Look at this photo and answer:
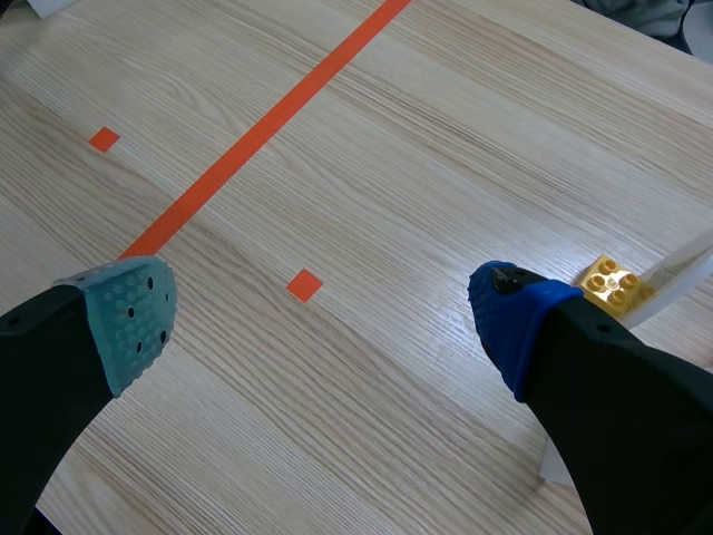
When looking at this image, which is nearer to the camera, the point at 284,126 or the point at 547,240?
the point at 547,240

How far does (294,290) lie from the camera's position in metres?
0.32

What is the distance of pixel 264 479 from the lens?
10.60 inches

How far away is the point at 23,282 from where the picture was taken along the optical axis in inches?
12.42

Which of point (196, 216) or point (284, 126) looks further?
point (284, 126)

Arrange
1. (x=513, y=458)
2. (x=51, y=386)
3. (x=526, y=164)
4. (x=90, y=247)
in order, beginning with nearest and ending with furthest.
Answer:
1. (x=51, y=386)
2. (x=513, y=458)
3. (x=90, y=247)
4. (x=526, y=164)

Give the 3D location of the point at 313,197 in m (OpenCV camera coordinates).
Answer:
(-0.039, -0.054, 0.346)

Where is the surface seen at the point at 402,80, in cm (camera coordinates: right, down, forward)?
(3.6, -16.7, 39.3)

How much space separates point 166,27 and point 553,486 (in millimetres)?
502

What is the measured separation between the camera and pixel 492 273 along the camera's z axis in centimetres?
11.0

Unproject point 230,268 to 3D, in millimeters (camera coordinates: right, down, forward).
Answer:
(-98, 2, 322)

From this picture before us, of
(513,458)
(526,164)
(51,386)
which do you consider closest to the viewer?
(51,386)

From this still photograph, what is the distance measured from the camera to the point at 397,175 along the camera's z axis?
13.96 inches

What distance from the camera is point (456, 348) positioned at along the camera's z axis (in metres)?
0.30

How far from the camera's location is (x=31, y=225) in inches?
13.10

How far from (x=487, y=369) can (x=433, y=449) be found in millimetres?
64

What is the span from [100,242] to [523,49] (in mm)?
406

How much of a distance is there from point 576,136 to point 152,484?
0.41 metres

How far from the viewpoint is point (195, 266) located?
0.32m

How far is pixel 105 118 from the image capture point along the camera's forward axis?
1.224ft

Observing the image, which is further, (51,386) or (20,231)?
(20,231)

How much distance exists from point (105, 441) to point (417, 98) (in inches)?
13.96

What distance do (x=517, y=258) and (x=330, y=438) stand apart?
0.19 meters
